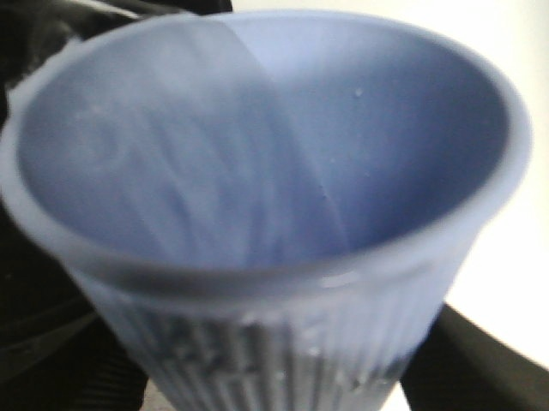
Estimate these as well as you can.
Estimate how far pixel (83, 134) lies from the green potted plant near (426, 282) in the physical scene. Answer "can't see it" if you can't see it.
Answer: can't see it
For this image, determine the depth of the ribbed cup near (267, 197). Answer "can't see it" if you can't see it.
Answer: 12.8 cm
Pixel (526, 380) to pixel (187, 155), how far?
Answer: 8.8 cm
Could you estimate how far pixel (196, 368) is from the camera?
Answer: 6.1 cm
